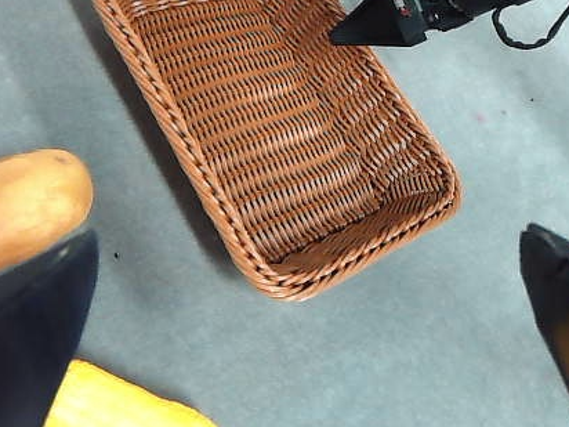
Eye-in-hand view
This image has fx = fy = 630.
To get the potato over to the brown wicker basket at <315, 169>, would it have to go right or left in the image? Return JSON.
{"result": "right"}
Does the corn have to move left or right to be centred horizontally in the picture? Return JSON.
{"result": "right"}
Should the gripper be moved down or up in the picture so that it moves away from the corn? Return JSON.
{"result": "up"}
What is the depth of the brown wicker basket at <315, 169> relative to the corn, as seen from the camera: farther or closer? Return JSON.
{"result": "farther"}
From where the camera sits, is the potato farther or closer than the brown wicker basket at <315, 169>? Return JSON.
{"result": "closer"}
